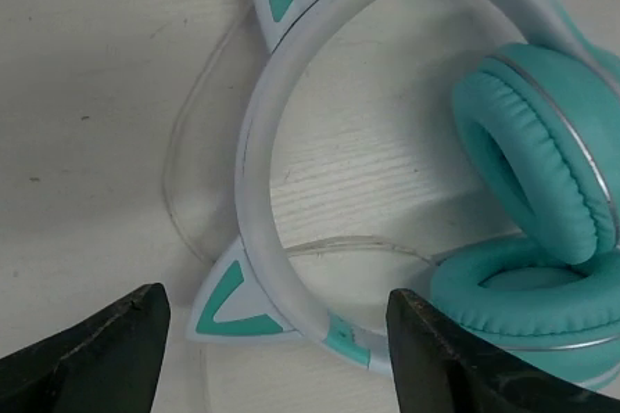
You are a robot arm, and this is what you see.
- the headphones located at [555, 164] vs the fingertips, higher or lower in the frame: Higher
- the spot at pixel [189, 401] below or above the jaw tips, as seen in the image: Below
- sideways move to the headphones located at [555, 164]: Right 9.5 centimetres
